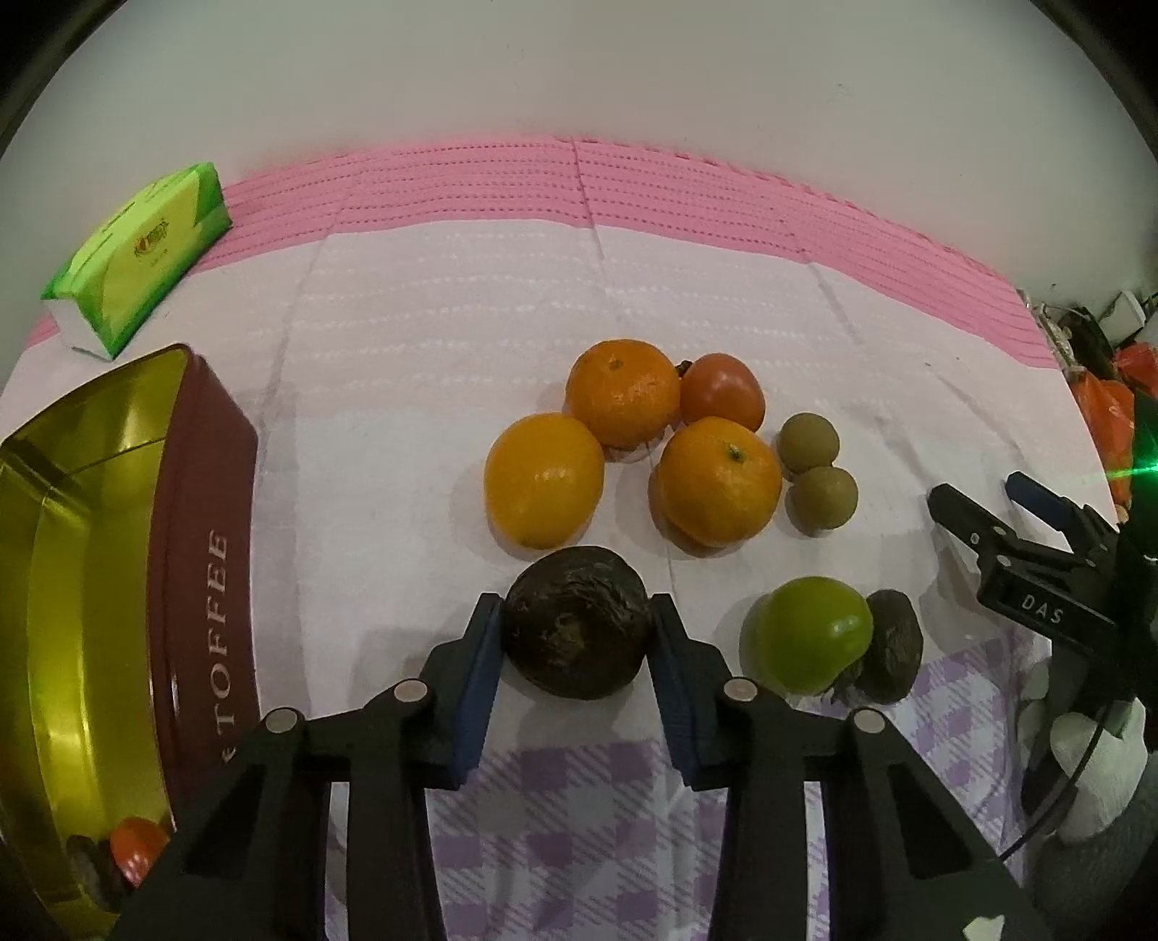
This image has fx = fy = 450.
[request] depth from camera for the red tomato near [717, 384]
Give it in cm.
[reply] Somewhere near 13.1 centimeters.
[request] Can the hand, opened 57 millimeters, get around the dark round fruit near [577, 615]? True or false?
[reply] true
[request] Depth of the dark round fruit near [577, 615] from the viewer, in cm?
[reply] Close to 9.4 centimeters.
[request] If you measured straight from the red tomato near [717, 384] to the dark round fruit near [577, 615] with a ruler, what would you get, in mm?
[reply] Approximately 83 millimeters.
